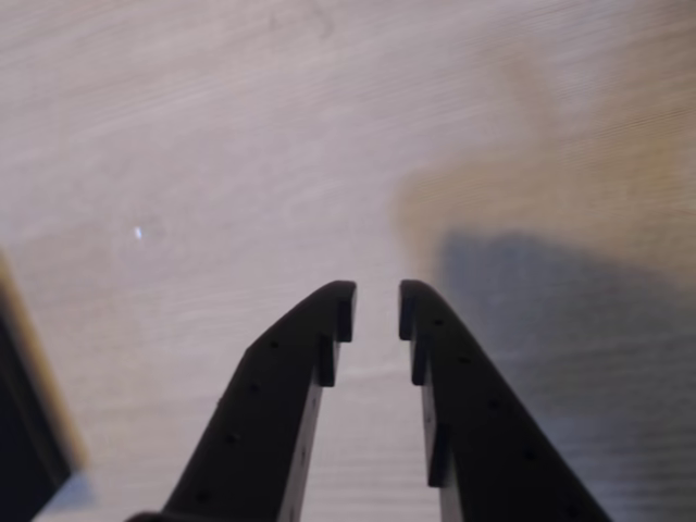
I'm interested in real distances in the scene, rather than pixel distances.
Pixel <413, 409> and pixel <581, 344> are 7.9 cm apart.
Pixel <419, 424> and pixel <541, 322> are 7.3 cm apart.
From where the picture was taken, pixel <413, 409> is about 18.0 cm away.
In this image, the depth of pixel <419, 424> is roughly 18.0 cm.
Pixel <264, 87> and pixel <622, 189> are 16.4 cm apart.
